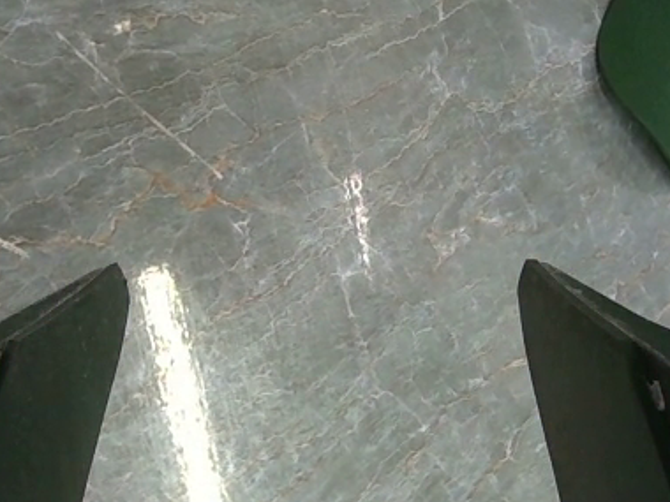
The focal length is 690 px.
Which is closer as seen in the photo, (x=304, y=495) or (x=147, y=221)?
(x=147, y=221)

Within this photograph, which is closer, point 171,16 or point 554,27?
point 171,16

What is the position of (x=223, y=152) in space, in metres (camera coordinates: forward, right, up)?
(0.315, -0.051, 0.046)

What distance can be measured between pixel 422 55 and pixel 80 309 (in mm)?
291

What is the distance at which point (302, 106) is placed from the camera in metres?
0.335

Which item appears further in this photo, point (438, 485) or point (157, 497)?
point (438, 485)

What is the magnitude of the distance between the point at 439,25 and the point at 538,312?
279 mm

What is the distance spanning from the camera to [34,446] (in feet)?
0.347

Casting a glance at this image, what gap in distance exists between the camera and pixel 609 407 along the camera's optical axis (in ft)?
0.340

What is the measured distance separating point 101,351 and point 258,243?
7.57 inches

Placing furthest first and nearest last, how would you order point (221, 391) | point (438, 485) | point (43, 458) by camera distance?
point (438, 485), point (221, 391), point (43, 458)

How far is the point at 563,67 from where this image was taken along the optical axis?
1.408 feet

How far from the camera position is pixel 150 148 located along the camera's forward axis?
0.298 metres

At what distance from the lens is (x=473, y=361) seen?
0.393 meters

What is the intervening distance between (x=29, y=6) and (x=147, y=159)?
7.8 centimetres

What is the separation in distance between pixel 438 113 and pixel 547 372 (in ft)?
0.873

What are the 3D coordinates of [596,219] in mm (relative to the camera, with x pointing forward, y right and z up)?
(446, 169, 21)

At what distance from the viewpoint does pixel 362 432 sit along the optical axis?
35.6cm

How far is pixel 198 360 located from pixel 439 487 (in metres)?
0.158

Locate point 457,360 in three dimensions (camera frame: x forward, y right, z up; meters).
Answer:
(0.388, 0.068, -0.060)

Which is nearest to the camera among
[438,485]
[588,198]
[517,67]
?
[438,485]

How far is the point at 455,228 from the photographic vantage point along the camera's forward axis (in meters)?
0.386

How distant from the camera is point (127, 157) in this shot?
0.293 meters
